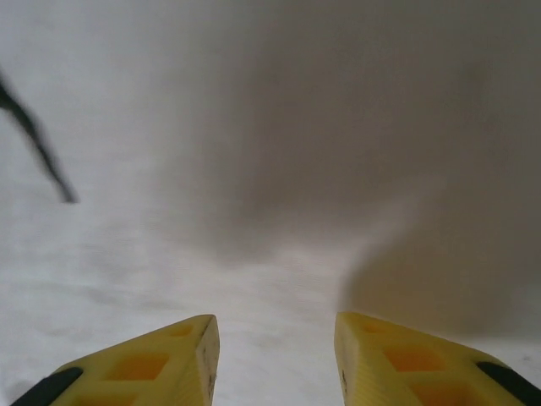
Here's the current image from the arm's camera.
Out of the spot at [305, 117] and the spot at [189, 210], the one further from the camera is the spot at [189, 210].
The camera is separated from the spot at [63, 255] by 6 inches.
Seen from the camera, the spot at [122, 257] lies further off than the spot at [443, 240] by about 2 inches.
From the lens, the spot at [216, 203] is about 4 inches away.
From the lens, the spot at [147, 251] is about 5 inches away.
